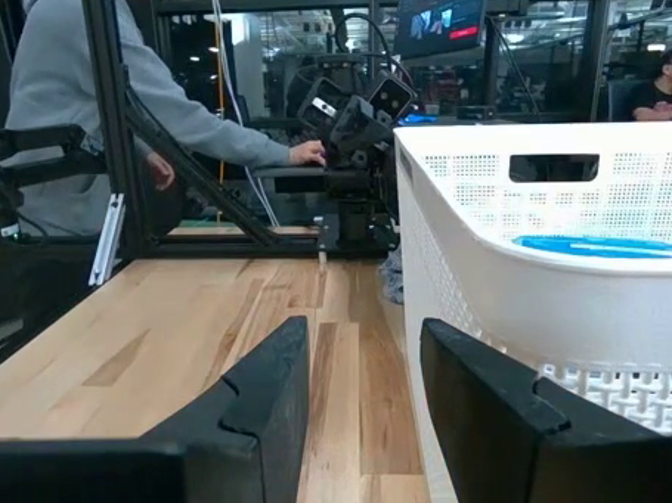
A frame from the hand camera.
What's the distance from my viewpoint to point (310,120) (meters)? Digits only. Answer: 0.554
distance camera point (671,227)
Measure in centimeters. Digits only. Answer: 44.5
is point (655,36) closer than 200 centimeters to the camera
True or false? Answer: false
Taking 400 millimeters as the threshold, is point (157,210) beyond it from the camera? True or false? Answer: true
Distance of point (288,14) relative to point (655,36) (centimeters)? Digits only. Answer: 255.1
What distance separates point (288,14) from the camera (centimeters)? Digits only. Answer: 359.4
